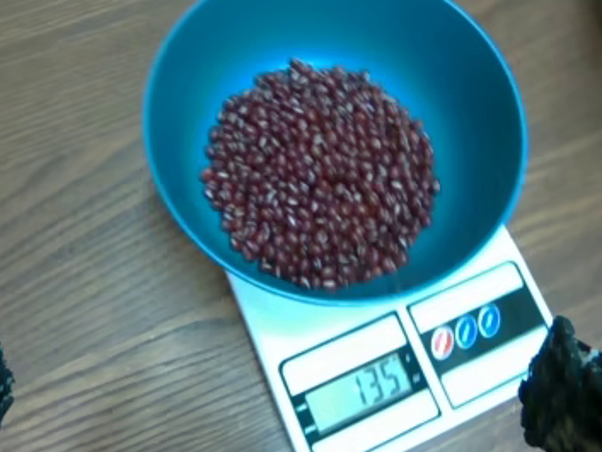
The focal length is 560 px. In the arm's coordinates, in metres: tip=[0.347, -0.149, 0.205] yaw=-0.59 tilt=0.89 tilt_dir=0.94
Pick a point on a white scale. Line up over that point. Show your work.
White scale: pixel (387, 370)
Where the gripper would land: (251, 400)
Gap right in the picture ≈ 0.068 m
Gap up in the picture ≈ 0.015 m
Picture right, in the arm's axes = (cos(yaw), sin(yaw)) = (cos(-0.59), sin(-0.59)) = (0.831, -0.556)
Picture up, in the arm's axes = (-sin(yaw), cos(yaw)) = (0.556, 0.831)
Move = gap right · picture right + gap up · picture up = 0.068 · (0.831, -0.556) + 0.015 · (0.556, 0.831) = (0.065, -0.025) m
Goal = tip + move = (0.347, -0.149) + (0.065, -0.025) = (0.412, -0.174) m
Length of the move = √(0.065² + (-0.025)²) = 0.070 m
Already lined up (within 0.02 m)? 0.070 ≥ 0.02, so no
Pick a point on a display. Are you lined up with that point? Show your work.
Display: pixel (353, 394)
Where the gripper would land: (251, 400)
Gap right in the picture ≈ 0.050 m
Gap up in the picture ≈ 0.004 m
Picture right, in the arm's axes = (cos(yaw), sin(yaw)) = (cos(-0.59), sin(-0.59)) = (0.831, -0.556)
Picture up, in the arm's axes = (-sin(yaw), cos(yaw)) = (0.556, 0.831)
Move = gap right · picture right + gap up · picture up = 0.050 · (0.831, -0.556) + 0.004 · (0.556, 0.831) = (0.044, -0.024) m
Goal = tip + move = (0.347, -0.149) + (0.044, -0.024) = (0.391, -0.173) m
Length of the move = √(0.044² + (-0.024)²) = 0.050 m
Lined up (within 0.02 m)? 0.050 ≥ 0.02, so no
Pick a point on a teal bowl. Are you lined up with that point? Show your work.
Teal bowl: pixel (328, 11)
Where the gripper would land: (251, 400)
Gap right in the picture ≈ 0.033 m
Gap up in the picture ≈ 0.189 m
Picture right, in the arm's axes = (cos(yaw), sin(yaw)) = (cos(-0.59), sin(-0.59)) = (0.831, -0.556)
Picture up, in the arm's axes = (-sin(yaw), cos(yaw)) = (0.556, 0.831)
Move = gap right · picture right + gap up · picture up = 0.033 · (0.831, -0.556) + 0.189 · (0.556, 0.831) = (0.133, 0.139) m
Goal = tip + move = (0.347, -0.149) + (0.133, 0.139) = (0.480, -0.010) m
Length of the move = √(0.133² + 0.139²) = 0.192 m
Lined up (within 0.02 m)? 0.192 ≥ 0.02, so no
